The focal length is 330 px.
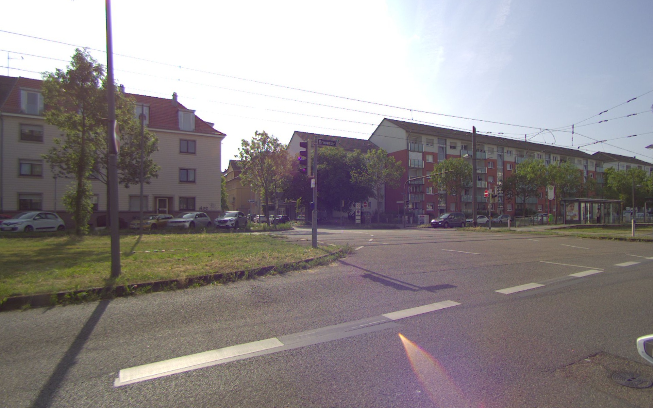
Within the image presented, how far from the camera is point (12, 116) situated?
2963cm

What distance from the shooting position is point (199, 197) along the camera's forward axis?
37.0m

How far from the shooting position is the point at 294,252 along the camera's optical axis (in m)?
9.09

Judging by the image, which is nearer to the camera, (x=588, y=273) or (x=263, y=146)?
(x=588, y=273)

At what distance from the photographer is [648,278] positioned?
732cm

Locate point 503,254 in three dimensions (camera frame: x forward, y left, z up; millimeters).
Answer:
(10794, -5638, -1479)

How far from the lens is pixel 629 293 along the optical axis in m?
6.00

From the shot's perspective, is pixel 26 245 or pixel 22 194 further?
pixel 22 194

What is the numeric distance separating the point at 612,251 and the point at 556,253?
2.82m

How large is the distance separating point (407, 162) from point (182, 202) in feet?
114

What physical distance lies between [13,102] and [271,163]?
23.8 meters

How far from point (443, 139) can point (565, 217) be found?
28.0 metres

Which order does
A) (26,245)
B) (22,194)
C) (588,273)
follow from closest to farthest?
(588,273), (26,245), (22,194)

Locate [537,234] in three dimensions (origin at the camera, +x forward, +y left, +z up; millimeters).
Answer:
(18122, -11308, -1479)

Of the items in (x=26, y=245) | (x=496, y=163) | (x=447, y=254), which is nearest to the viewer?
(x=447, y=254)

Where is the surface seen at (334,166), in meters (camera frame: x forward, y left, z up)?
(43.45, -0.74, 5.00)

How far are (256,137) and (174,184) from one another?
1178 cm

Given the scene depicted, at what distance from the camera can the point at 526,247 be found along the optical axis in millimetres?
12570

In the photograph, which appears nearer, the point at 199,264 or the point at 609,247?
the point at 199,264

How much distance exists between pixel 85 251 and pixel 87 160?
723cm

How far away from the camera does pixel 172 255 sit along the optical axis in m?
8.80

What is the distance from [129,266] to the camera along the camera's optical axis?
6702 millimetres

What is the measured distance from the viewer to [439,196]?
60236 mm
